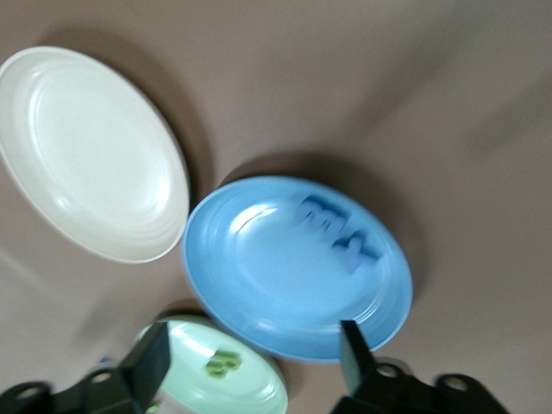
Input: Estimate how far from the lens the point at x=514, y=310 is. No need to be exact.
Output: Roughly 0.26 m from the viewpoint.
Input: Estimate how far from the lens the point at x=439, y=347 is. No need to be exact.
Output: Roughly 0.31 m from the viewpoint.
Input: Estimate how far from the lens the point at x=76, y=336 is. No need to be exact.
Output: Roughly 0.54 m from the viewpoint.
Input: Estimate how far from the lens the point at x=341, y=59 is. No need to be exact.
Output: Roughly 0.21 m from the viewpoint.
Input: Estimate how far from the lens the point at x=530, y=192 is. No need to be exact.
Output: Roughly 0.22 m from the viewpoint.
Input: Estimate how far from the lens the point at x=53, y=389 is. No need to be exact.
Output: Roughly 0.70 m from the viewpoint.
